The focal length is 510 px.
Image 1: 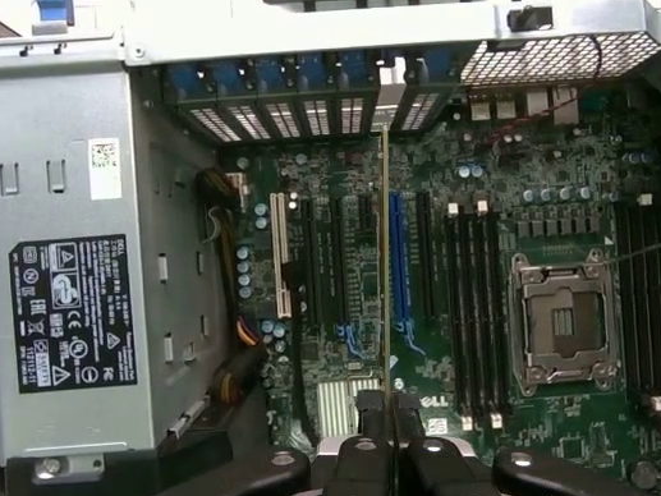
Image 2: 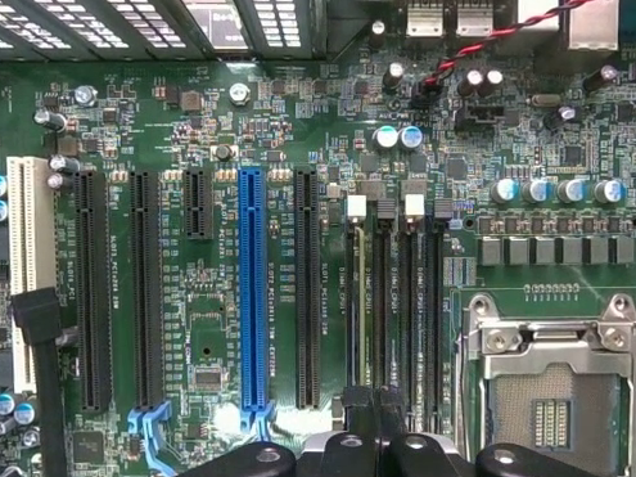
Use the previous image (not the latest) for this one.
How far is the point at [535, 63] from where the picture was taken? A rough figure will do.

11 inches.

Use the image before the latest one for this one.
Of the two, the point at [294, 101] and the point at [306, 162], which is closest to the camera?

The point at [294, 101].

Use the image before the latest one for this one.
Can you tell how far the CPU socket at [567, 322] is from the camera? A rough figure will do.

14 inches.

